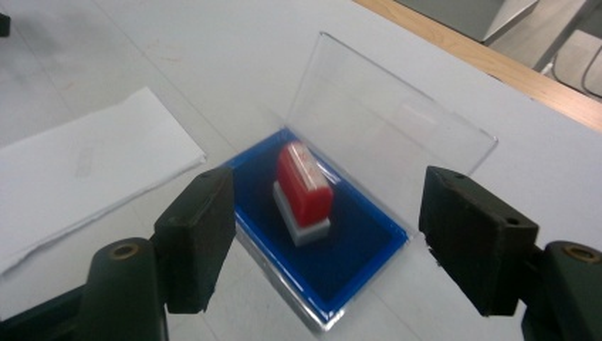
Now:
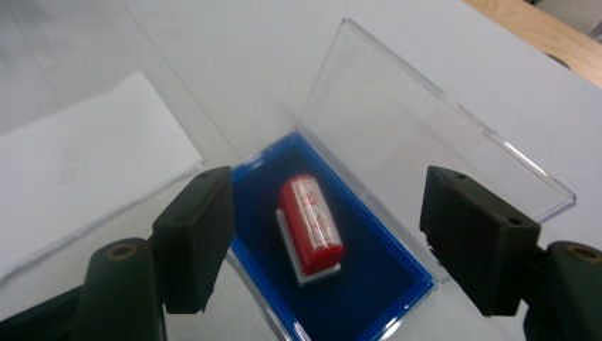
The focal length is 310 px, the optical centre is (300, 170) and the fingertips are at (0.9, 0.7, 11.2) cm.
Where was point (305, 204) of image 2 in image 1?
[298, 163]
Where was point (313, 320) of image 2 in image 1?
[309, 271]
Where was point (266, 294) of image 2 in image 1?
[266, 251]
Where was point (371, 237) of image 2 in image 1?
[353, 205]
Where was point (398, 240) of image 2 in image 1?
[375, 205]
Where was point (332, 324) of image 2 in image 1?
[326, 274]
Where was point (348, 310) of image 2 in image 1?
[338, 262]
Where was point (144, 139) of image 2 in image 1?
[152, 140]
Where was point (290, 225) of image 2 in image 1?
[285, 189]
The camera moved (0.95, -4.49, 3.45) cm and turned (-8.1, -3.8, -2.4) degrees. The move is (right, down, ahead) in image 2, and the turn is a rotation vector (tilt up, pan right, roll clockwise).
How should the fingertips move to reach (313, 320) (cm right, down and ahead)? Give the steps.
In image 1: (309, 271)
Lens distortion: small
Corrected for the turn = (309, 271) rotated by (8.1, 3.8, 2.4) degrees = (326, 225)
Disparity in y = 225 − 320 = -95 px
Pixels from centre = 225 − 170 = 55 px
Depth = (focal length × move down − pixels from centre × move ahead) ÷ disparity = (310 × (-4.49) − 55 × 3.45) ÷ (-95) = (-1391.9 − 189.75) ÷ (-95) = -1581.65 ÷ (-95) = 16.6 cm
Right of the camera = (x − centre x) × depth ÷ focal length = (313 − 300) × 16.6 ÷ 310 = 0.7 cm
Down from the camera = (y − centre y) × depth ÷ focal length = (320 − 170) × 16.6 ÷ 310 = 8.0 cm
Offset = (right, down, depth) − fingertips = (0.7, 8.0, 16.6) − (0.9, 0.7, 11.2) = (-0.2, 7.3, 5.4) cm
Between the fingers? no
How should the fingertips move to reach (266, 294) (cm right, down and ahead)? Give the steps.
In image 1: (266, 251)
Lens distortion: small
Corrected for the turn = (266, 251) rotated by (8.1, 3.8, 2.4) degrees = (285, 204)
Disparity in y = 204 − 294 = -90 px
Pixels from centre = 204 − 170 = 34 px
Depth = (focal length × move down − pixels from centre × move ahead) ÷ disparity = (310 × (-4.49) − 34 × 3.45) ÷ (-90) = (-1391.9 − 117.3) ÷ (-90) = -1509.2 ÷ (-90) = 16.8 cm
Right of the camera = (x − centre x) × depth ÷ focal length = (266 − 300) × 16.8 ÷ 310 = -1.8 cm
Down from the camera = (y − centre y) × depth ÷ focal length = (294 − 170) × 16.8 ÷ 310 = 6.7 cm
Offset = (right, down, depth) − fingertips = (-1.8, 6.7, 16.8) − (0.9, 0.7, 11.2) = (-2.7, 6.0, 5.6) cm
Between the fingers? no
